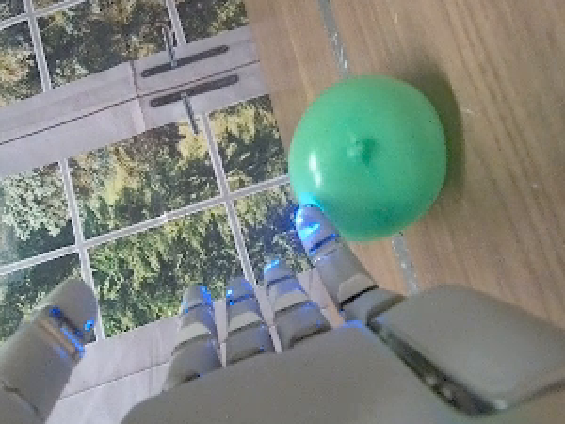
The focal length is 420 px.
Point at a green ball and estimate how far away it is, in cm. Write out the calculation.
Position in the image: (368, 142)
Opposite edges: (309, 107), (430, 202)
Apparent size = sqrt((430 - 309)^2 + (202 - 107)^2) = 154 px
Actual size: about 6.5 cm
Distance from the camera = focal length * actual size / apparent size = 420 * 6.5 / 154 = 17.7 cm
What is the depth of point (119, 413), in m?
0.497
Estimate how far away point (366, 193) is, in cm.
17.8
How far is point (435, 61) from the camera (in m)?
0.186
